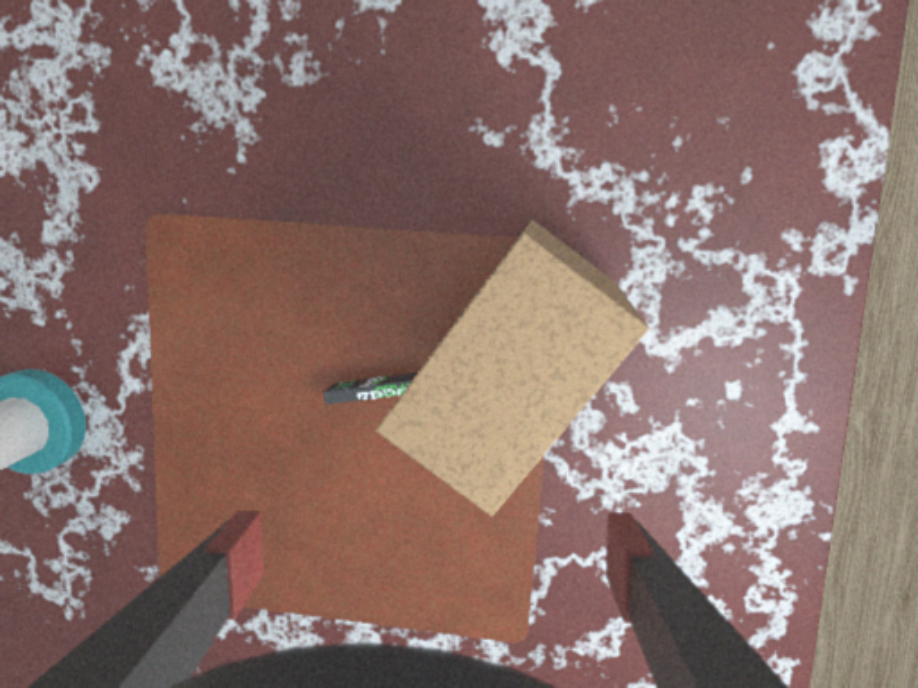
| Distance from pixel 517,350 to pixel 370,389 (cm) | 21.2 |
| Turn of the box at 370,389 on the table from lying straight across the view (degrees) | 10 |
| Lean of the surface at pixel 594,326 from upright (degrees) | 90 |
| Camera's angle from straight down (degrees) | 14 |
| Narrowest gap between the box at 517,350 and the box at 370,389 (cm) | 0.9 |
